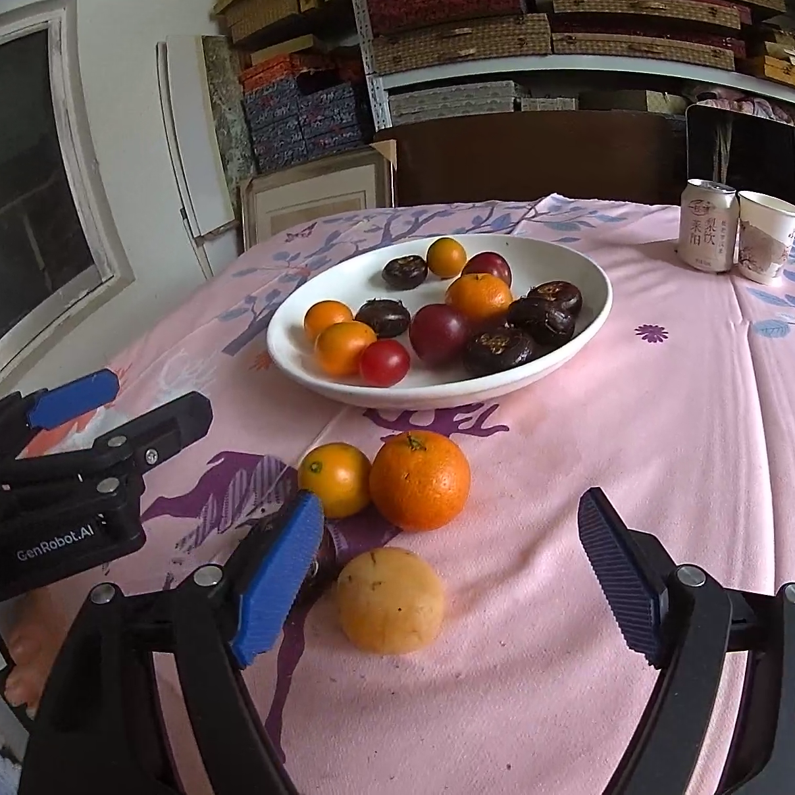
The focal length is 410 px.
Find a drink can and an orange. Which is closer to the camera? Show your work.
Drink can: pixel (707, 205), depth ≈ 30.7 cm
Orange: pixel (422, 475), depth ≈ 16.1 cm
Depths: 16.1 < 30.7
Answer: orange
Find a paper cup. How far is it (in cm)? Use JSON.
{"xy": [769, 220], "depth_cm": 27.0}
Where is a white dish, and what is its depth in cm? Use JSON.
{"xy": [535, 261], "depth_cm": 34.9}
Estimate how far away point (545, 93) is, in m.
1.00
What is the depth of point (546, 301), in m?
0.24
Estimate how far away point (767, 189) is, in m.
0.73
